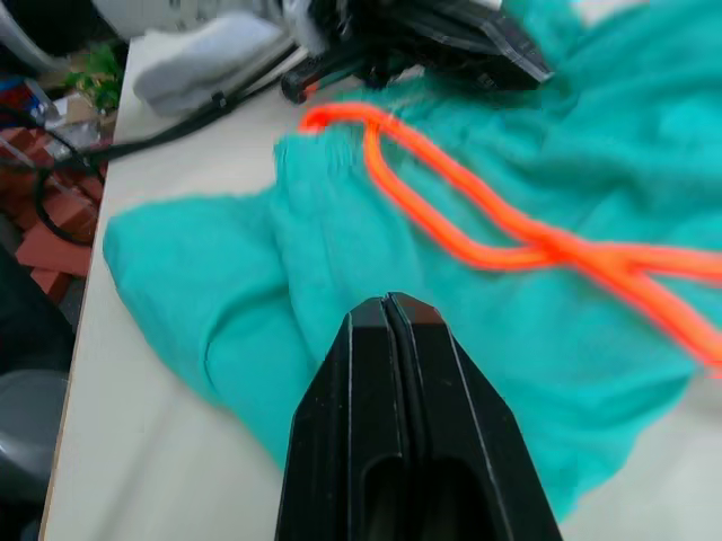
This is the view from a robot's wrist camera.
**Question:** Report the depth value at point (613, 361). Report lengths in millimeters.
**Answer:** It's roughly 101 mm from the lens.

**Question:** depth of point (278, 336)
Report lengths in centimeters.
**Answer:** Looks like 13.6 cm.

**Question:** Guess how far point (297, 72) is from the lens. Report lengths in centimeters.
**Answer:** That's 22.9 cm.

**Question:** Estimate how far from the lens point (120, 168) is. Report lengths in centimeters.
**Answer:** I'd say 26.8 cm.

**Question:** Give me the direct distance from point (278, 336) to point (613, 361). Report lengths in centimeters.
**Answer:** That's roughly 9.1 cm.

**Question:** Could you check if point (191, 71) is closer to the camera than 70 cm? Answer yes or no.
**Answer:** Yes

